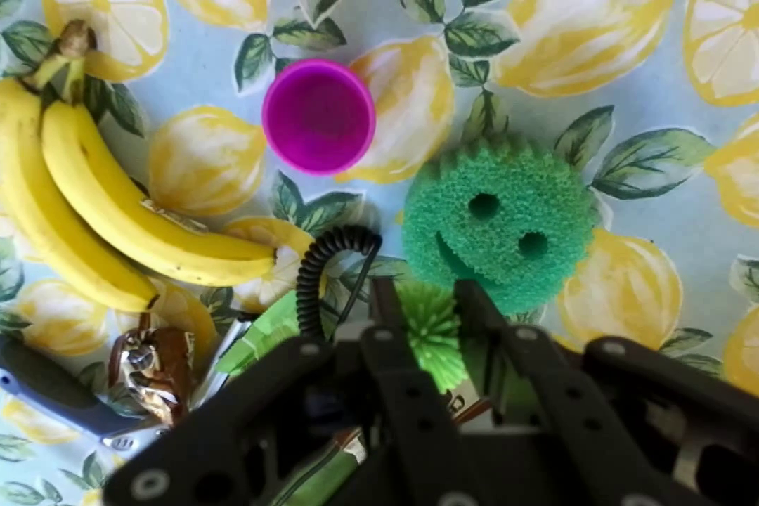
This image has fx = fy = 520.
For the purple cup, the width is 6.0 centimeters.
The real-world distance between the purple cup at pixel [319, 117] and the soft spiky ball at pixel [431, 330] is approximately 16.8 centimeters.
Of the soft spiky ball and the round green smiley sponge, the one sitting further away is the round green smiley sponge.
